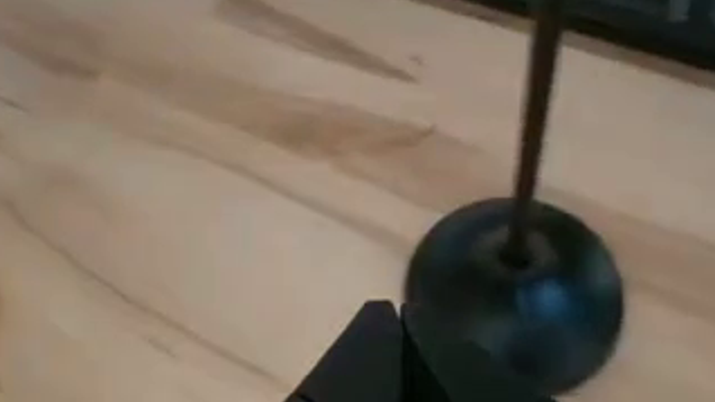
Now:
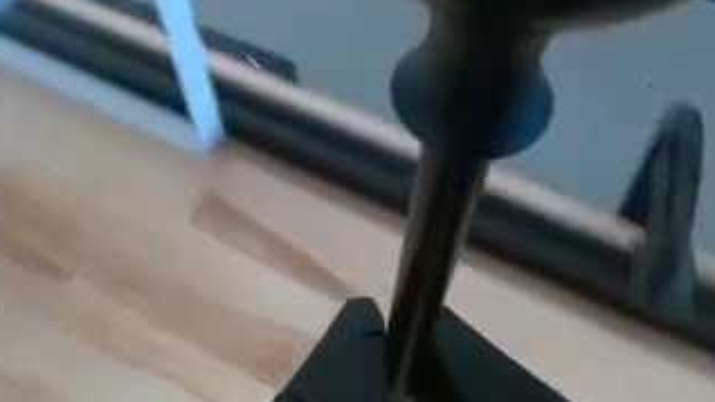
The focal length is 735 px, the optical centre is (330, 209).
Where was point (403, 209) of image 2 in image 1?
out of view
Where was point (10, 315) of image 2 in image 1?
[45, 115]
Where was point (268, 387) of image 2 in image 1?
[291, 155]
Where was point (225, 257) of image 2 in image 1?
[249, 44]
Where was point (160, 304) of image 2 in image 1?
[187, 91]
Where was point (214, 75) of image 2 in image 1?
out of view
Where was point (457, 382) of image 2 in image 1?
on the gripper
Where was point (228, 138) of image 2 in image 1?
out of view
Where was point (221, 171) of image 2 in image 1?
out of view
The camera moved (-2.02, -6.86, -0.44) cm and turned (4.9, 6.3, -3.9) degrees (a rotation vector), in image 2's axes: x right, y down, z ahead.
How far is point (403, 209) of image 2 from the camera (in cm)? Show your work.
In image 1: out of view, so can't triangulate
Depth by eye ~ 32.6 cm
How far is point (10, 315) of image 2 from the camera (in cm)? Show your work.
In image 1: (45, 115)
Lens distortion: small
With the camera's turn undone = (45, 115) rotated by (-4.9, -6.3, 3.9) degrees = (-44, 153)
Disparity in y = 153 - 315 = -162 px
Pixels from centre = 153 - 209 = -56 px
Depth = (focal length * move down - pixels from centre * move ahead) / disparity = (735 * (-6.86) - (-56) * (-0.44)) / (-162) = (-5042.1 - 24.64) / (-162) = -5066.74 / (-162) = 31.3 cm
